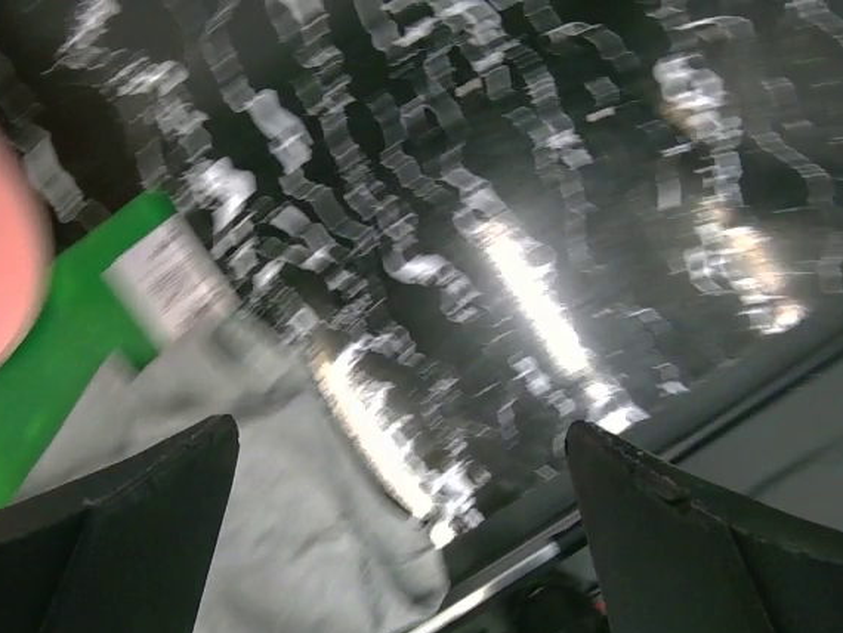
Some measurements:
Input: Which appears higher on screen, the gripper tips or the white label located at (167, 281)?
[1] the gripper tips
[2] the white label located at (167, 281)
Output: [2] the white label located at (167, 281)
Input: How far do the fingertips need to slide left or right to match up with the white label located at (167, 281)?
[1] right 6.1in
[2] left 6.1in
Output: [2] left 6.1in
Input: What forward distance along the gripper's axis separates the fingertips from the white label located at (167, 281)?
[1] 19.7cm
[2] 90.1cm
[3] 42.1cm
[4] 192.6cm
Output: [1] 19.7cm
